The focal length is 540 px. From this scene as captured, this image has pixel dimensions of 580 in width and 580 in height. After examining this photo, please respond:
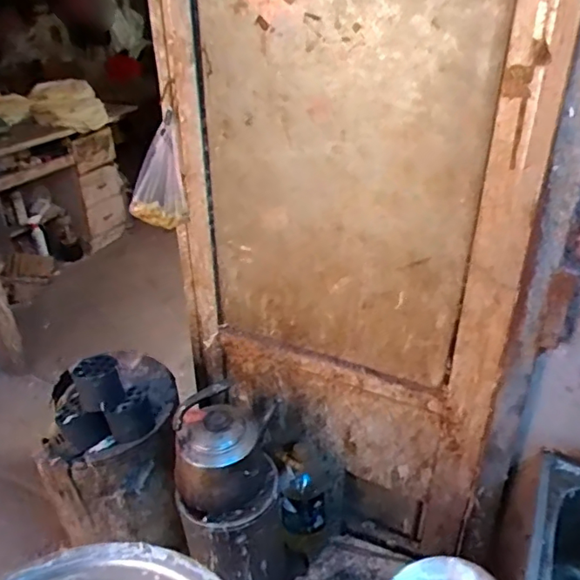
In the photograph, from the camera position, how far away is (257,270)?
4.148ft

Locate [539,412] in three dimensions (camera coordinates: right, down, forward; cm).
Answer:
(43.4, 21.3, 93.5)

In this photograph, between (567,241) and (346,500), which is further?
(346,500)

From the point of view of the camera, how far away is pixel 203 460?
1151 millimetres

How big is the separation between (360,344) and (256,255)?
311mm

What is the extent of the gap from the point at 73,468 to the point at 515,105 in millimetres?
1135

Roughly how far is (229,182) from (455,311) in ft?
1.765

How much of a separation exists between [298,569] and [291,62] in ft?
4.068

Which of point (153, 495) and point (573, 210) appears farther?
point (153, 495)

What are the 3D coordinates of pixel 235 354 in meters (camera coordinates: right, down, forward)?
(-0.142, 0.168, 1.407)

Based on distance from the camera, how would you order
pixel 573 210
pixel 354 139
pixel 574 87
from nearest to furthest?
pixel 574 87
pixel 573 210
pixel 354 139

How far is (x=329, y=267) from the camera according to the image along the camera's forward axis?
44.65 inches

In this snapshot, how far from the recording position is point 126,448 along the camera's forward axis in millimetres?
1235

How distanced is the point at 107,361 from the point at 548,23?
103.8 cm

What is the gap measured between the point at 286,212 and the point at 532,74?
1.702ft

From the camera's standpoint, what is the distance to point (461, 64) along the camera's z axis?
0.856 m

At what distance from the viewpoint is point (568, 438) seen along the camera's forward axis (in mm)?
941

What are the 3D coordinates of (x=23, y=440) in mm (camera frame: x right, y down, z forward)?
(-925, 520, 1863)

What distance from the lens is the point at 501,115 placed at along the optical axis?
2.780ft

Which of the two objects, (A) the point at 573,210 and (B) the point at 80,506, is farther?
(B) the point at 80,506

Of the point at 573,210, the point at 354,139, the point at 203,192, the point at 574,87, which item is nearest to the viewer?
the point at 574,87

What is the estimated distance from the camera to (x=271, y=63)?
3.348ft

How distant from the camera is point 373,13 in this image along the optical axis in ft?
2.902
